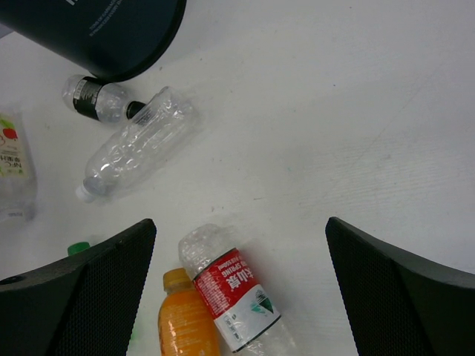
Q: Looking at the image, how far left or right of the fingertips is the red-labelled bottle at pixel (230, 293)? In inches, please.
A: 0.5 inches left to line up with the red-labelled bottle at pixel (230, 293).
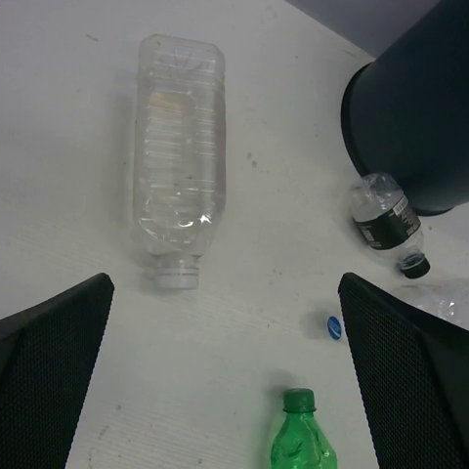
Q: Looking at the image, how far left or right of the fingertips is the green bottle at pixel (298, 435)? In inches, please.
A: 2.4 inches right to line up with the green bottle at pixel (298, 435).
